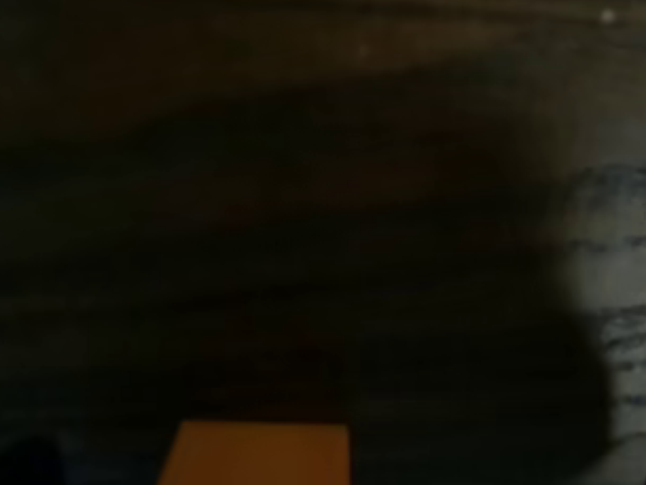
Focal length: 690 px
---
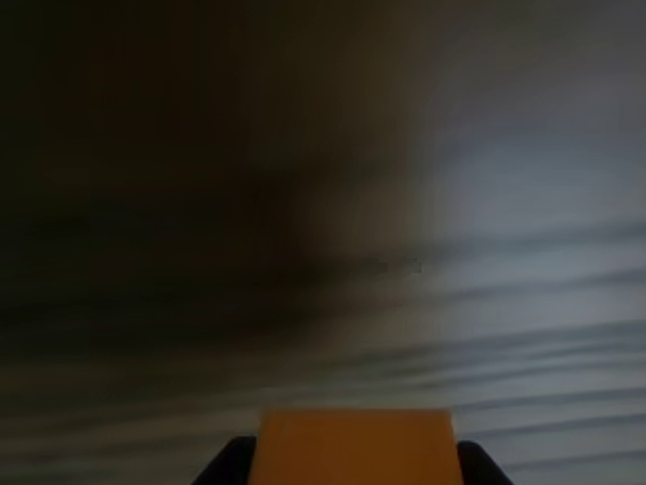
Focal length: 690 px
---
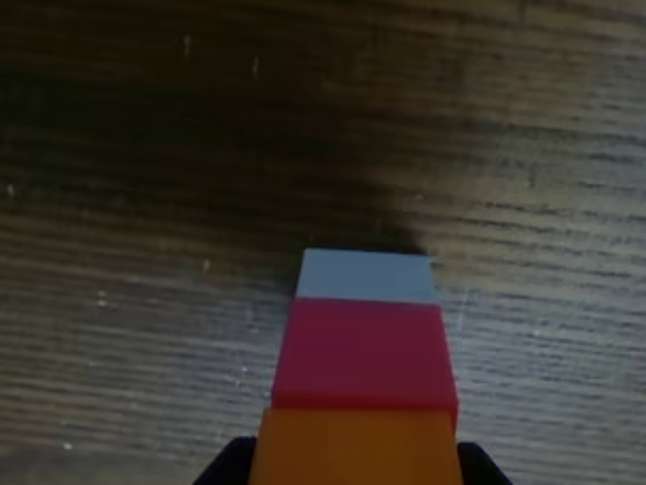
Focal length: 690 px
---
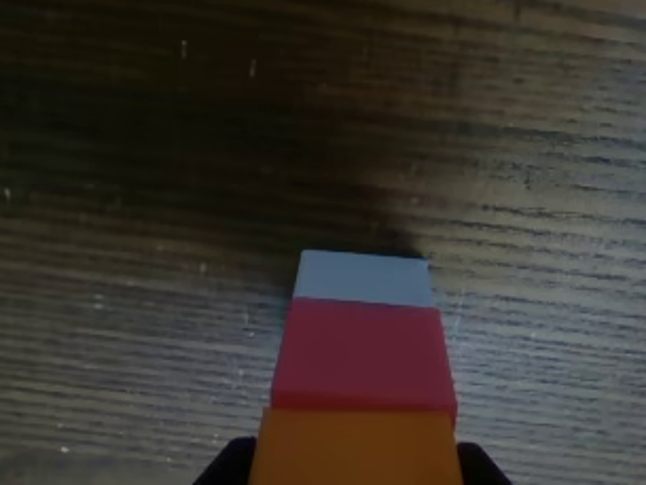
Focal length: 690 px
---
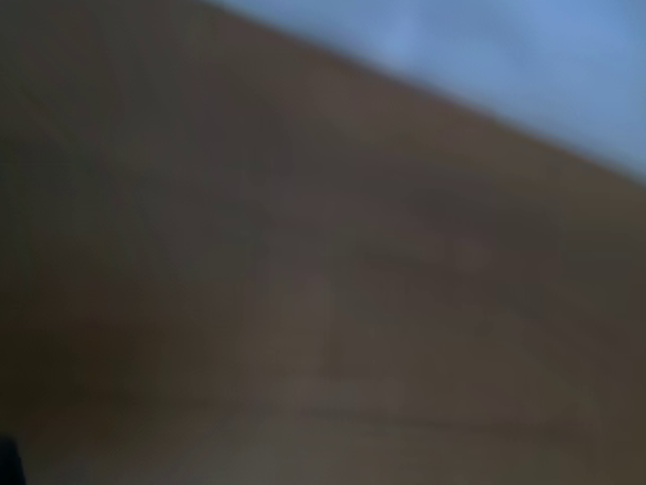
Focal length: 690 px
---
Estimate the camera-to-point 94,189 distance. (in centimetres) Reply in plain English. Seen from the camera, point 94,189 lies at a depth of 42.2 centimetres.
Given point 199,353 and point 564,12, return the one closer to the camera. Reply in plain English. Looking at point 199,353 and point 564,12, what sits nearer the lens is point 199,353.
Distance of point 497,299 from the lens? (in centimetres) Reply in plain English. From the viewpoint of this photo, point 497,299 is 50.6 centimetres away.
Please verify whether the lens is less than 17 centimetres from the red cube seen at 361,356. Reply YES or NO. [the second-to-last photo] YES
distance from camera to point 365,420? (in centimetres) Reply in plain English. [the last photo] Relative to the camera, point 365,420 sits at a depth of 42.3 centimetres.
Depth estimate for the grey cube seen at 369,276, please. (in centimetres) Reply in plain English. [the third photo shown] The grey cube seen at 369,276 is at a depth of 12.8 centimetres.
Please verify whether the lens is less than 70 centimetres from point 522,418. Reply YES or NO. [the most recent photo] YES
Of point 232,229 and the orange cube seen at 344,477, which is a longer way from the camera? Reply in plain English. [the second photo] Of the two, point 232,229 and the orange cube seen at 344,477, the farther is point 232,229.
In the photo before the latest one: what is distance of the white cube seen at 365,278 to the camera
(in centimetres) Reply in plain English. From where the picture was taken, the white cube seen at 365,278 is about 13.1 centimetres away.
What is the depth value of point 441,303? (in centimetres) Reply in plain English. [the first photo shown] Looking through the camera, point 441,303 is about 10.0 centimetres away.
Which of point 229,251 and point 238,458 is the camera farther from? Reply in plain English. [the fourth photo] Between point 238,458 and point 229,251, the one that lies farther from the camera is point 229,251.
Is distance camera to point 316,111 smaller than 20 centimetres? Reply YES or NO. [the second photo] YES
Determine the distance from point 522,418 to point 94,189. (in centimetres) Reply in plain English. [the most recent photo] The distance from point 522,418 to point 94,189 is 31.8 centimetres.
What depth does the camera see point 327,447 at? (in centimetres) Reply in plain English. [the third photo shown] The estimated depth of point 327,447 from the camera is 8.4 centimetres.
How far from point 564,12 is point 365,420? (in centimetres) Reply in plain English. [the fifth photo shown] Going straight from point 365,420 to point 564,12 covers 32.9 centimetres.
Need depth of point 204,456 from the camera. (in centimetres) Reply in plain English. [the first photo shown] Looking through the camera, point 204,456 is about 9.6 centimetres away.
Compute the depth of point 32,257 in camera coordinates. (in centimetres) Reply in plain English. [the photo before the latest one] Point 32,257 appears at a camera distance of 14.5 centimetres.
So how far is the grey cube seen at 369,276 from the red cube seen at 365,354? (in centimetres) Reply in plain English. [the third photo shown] Measured point to point, the grey cube seen at 369,276 and the red cube seen at 365,354 are 3.0 centimetres apart.
